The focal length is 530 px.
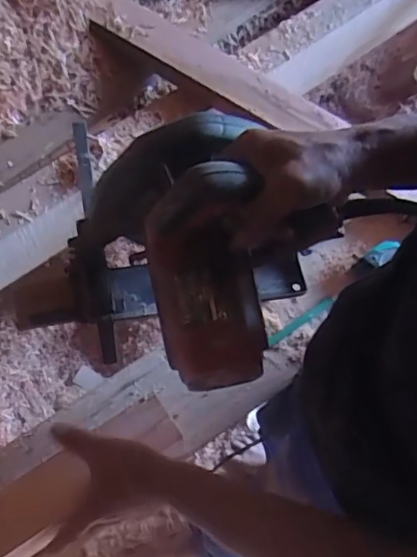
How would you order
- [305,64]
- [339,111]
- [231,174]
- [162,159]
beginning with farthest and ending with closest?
[339,111] → [305,64] → [162,159] → [231,174]

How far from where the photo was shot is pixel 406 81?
1679 mm

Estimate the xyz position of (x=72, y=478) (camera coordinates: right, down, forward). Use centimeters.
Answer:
(-13.4, 19.7, 50.3)

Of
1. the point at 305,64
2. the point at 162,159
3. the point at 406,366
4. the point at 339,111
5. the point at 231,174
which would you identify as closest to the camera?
the point at 406,366

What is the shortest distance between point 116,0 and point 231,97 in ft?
0.771

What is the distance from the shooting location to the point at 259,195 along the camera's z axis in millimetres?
421

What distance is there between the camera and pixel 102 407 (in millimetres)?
652

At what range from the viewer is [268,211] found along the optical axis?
0.424 metres

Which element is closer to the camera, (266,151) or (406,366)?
(406,366)

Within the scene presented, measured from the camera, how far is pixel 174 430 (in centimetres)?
54.2

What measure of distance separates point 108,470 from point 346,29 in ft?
2.640

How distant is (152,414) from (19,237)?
0.338 meters

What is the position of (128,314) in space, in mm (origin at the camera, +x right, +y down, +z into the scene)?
(-87, 39, 568)

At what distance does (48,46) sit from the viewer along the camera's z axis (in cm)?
79.6

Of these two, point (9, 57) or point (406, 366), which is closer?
point (406, 366)

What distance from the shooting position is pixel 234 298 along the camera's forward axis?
0.469 meters

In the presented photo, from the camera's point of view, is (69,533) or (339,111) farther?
(339,111)

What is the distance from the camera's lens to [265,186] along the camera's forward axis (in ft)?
1.374

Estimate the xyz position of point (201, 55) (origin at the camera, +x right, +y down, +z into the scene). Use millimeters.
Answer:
(-13, -333, 842)

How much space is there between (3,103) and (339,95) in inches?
45.17

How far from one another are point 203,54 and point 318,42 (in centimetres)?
19.3

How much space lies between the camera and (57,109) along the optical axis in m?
0.800
